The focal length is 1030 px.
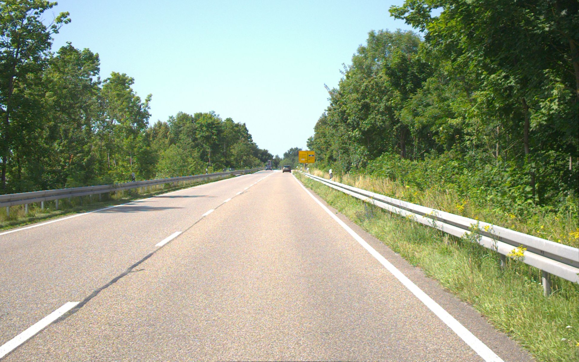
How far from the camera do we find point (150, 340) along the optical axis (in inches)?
351

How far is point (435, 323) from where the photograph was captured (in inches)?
386

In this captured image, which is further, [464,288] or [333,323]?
[464,288]

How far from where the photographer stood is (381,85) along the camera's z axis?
206 feet

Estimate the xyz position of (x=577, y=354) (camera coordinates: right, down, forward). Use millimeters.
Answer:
(2065, 1257, 7376)

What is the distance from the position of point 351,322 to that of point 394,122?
59500 millimetres

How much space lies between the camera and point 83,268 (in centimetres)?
1493

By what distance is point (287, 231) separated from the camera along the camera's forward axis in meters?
23.2

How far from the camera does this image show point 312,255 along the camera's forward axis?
55.8 ft

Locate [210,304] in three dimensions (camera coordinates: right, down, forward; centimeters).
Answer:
(-83, 136, 1116)

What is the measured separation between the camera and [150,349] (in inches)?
333

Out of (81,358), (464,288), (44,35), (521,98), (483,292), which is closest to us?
(81,358)

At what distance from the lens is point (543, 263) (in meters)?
10.3

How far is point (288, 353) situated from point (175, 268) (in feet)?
22.3

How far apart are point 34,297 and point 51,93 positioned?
127 ft

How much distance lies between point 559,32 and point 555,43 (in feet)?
2.60

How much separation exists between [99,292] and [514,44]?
1535 centimetres

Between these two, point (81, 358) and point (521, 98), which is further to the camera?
point (521, 98)

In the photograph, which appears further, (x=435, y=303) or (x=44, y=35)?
(x=44, y=35)

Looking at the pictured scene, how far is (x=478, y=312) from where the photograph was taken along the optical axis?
10.6 metres

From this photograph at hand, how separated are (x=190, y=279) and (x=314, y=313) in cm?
334

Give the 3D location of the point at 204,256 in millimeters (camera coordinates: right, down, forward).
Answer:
(-1355, 1284, 16834)

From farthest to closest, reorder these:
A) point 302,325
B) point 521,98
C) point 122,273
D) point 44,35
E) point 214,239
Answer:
1. point 44,35
2. point 521,98
3. point 214,239
4. point 122,273
5. point 302,325
